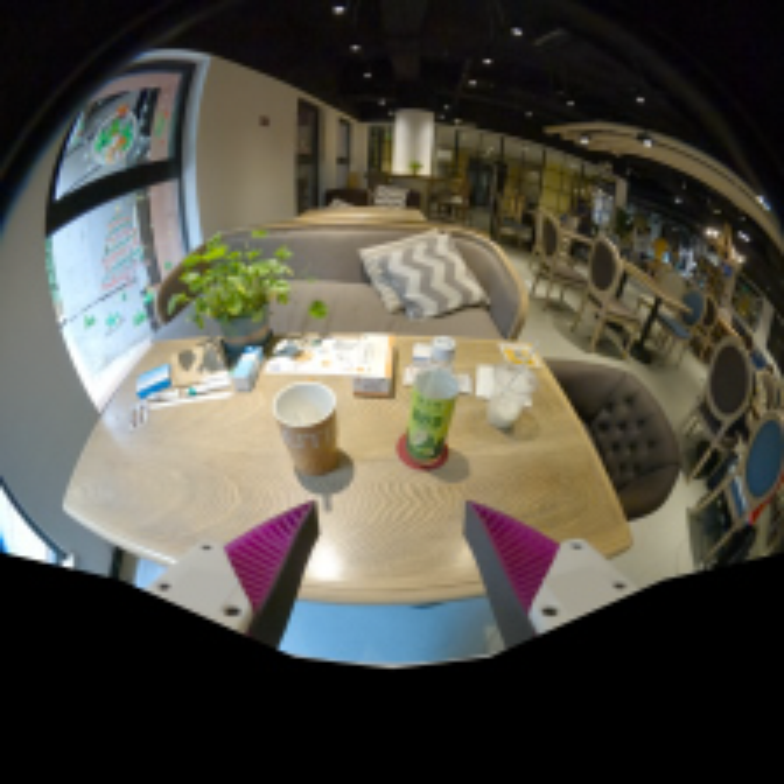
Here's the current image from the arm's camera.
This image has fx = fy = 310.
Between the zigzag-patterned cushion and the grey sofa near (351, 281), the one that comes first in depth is the zigzag-patterned cushion.
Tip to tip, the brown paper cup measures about 0.139 m.
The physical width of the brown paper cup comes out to 0.071 m.
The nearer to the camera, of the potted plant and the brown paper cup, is the brown paper cup.
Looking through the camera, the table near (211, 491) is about 0.419 m away.
